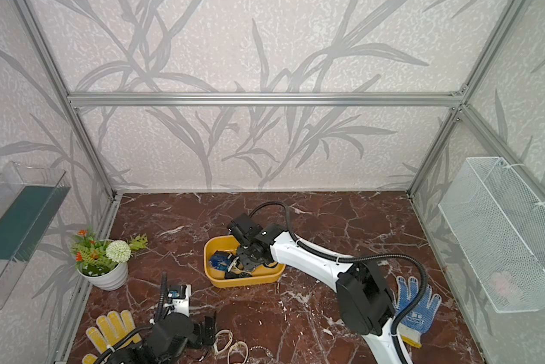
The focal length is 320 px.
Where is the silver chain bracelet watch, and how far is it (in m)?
(269, 352), 0.844 m
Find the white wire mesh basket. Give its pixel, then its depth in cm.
(510, 258), 79.9 cm
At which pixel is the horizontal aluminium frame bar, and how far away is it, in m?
(425, 99), 0.956 m
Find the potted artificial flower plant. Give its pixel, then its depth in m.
(104, 265), 0.901 m
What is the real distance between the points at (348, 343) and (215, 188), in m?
0.737
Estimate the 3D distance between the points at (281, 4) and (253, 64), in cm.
16.2
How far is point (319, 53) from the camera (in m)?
0.889
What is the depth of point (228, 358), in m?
0.824
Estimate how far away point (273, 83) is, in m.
0.953
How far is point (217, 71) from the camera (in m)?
0.921
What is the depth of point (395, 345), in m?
0.608
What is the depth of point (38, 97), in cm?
86.1
